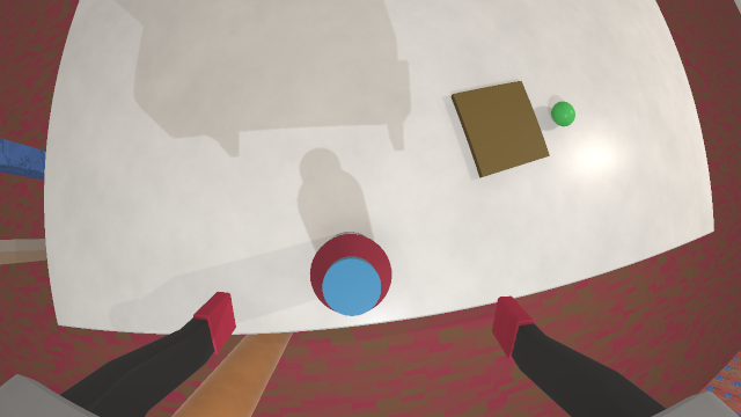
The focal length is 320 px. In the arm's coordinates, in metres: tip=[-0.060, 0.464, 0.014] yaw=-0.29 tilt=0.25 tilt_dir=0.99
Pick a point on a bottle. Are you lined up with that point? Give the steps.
Bottle: at (351, 275)
Spot straight below the gripper: (359, 297)
Gap right in the picture ≈ -0.004 m
Gap up in the picture ≈ 0.011 m
Picture right, in the arm's axes = (cos(yaw), sin(yaw)) = (cos(-0.29), sin(-0.29)) = (0.958, -0.286)
Picture up, in the arm's axes = (-sin(yaw), cos(yaw)) = (0.286, 0.958)
Move = gap right × picture right + gap up × picture up = -0.004 × (0.958, -0.286) + 0.011 × (0.286, 0.958) = (-0.001, 0.012) m
Target = tip + move = (-0.060, 0.464) + (-0.001, 0.012) = (-0.061, 0.476) m
Distance to move = √((-0.001)² + 0.012²) = 0.012 m
Lined up (within 0.02 m)? 0.012 < 0.02, so yes
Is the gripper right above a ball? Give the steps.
Ball: at (563, 114)
Spot straight below the gripper: (359, 297)
Gap right in the picture ≈ 0.221 m
Gap up in the picture ≈ 0.157 m
Picture right, in the arm's axes = (cos(yaw), sin(yaw)) = (cos(-0.29), sin(-0.29)) = (0.958, -0.286)
Picture up, in the arm's axes = (-sin(yaw), cos(yaw)) = (0.286, 0.958)
Move = gap right × picture right + gap up × picture up = 0.221 × (0.958, -0.286) + 0.157 × (0.286, 0.958) = (0.257, 0.087) m
Target = tip + move = (-0.060, 0.464) + (0.257, 0.087) = (0.197, 0.551) m
Distance to move = √(0.257² + 0.087²) = 0.271 m
Lined up (within 0.02 m)? 0.271 ≥ 0.02, so no
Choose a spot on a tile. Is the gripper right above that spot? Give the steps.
Tile: at (500, 126)
Spot straight below the gripper: (359, 297)
Gap right in the picture ≈ 0.148 m
Gap up in the picture ≈ 0.138 m
Picture right, in the arm's axes = (cos(yaw), sin(yaw)) = (cos(-0.29), sin(-0.29)) = (0.958, -0.286)
Picture up, in the arm's axes = (-sin(yaw), cos(yaw)) = (0.286, 0.958)
Move = gap right × picture right + gap up × picture up = 0.148 × (0.958, -0.286) + 0.138 × (0.286, 0.958) = (0.181, 0.090) m
Target = tip + move = (-0.060, 0.464) + (0.181, 0.090) = (0.121, 0.554) m
Distance to move = √(0.181² + 0.090²) = 0.202 m
Lined up (within 0.02 m)? 0.202 ≥ 0.02, so no
